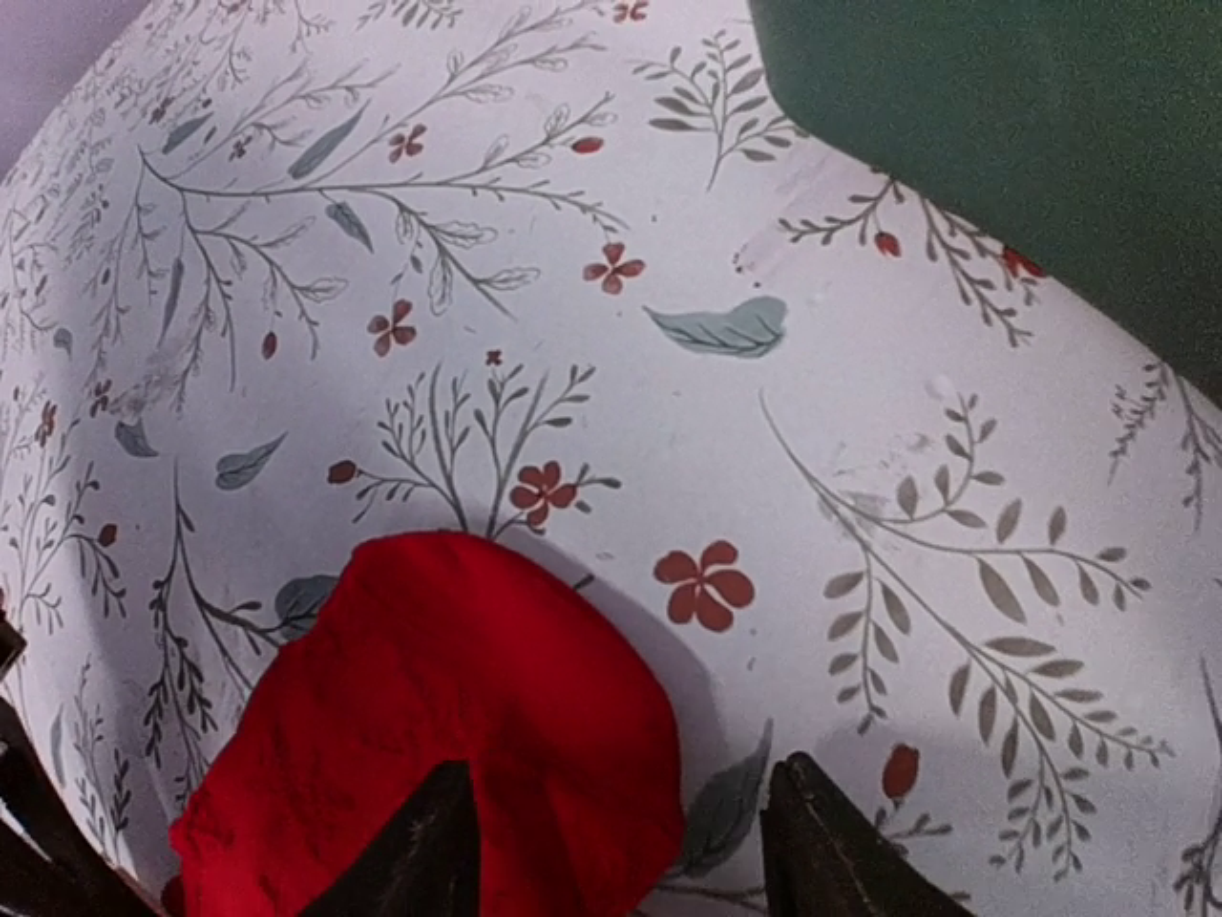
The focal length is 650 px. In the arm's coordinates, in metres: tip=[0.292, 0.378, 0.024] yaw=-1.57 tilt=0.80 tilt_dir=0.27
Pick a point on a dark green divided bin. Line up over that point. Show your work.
Dark green divided bin: at (1058, 123)
Where the gripper would land: (628, 783)
Error right in the picture ≈ 0.078 m
Error up in the picture ≈ 0.089 m
Picture right, in the arm's axes = (cos(yaw), sin(yaw)) = (cos(-1.57), sin(-1.57)) = (0.001, -1.000)
Picture up, in the arm's axes = (-sin(yaw), cos(yaw)) = (1.000, 0.001)
Move = error right × picture right + error up × picture up = 0.078 × (0.001, -1.000) + 0.089 × (1.000, 0.001) = (0.089, -0.078) m
Target = tip + move = (0.292, 0.378) + (0.089, -0.078) = (0.381, 0.300) m
Distance to move = √(0.089² + (-0.078)²) = 0.118 m
Lined up before moving (within 0.02 m)? 0.118 ≥ 0.02, so no
